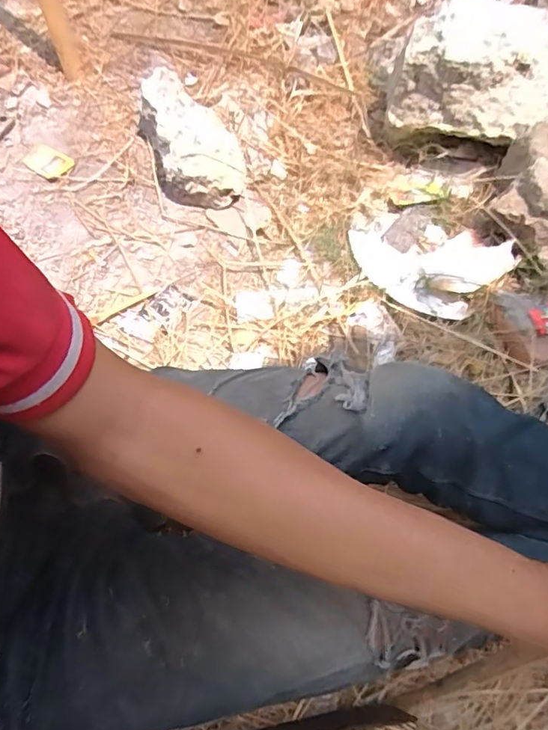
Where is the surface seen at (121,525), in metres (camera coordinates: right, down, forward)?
(-0.146, 0.154, 0.463)

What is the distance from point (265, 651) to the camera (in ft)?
1.348

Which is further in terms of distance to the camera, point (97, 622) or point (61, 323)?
point (97, 622)

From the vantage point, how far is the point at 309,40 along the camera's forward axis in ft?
3.991

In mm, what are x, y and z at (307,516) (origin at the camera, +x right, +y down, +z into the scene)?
(18, 87, 283)

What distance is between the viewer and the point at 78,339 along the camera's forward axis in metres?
0.277

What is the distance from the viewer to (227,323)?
3.105 feet

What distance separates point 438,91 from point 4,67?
94.4 centimetres

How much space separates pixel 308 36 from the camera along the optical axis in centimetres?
122.0

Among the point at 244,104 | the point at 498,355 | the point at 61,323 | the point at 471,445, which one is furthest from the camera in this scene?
the point at 244,104

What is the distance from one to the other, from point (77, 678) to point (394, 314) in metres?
0.757

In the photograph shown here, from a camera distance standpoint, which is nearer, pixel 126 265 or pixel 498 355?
pixel 498 355

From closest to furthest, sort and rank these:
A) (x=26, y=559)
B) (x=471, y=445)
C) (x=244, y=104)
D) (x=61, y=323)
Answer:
(x=61, y=323), (x=26, y=559), (x=471, y=445), (x=244, y=104)

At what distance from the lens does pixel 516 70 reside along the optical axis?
997mm

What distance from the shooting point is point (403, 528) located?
0.911ft

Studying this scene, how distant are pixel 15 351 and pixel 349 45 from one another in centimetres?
123.3

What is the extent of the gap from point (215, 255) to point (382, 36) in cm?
62.8

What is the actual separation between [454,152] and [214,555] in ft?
3.085

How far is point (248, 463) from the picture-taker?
0.296 metres

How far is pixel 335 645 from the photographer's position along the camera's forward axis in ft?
1.417

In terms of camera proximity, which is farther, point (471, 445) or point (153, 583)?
point (471, 445)

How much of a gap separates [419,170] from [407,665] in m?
0.934

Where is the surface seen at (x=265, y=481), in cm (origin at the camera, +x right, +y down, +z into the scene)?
(-0.6, 6.9, 29.2)
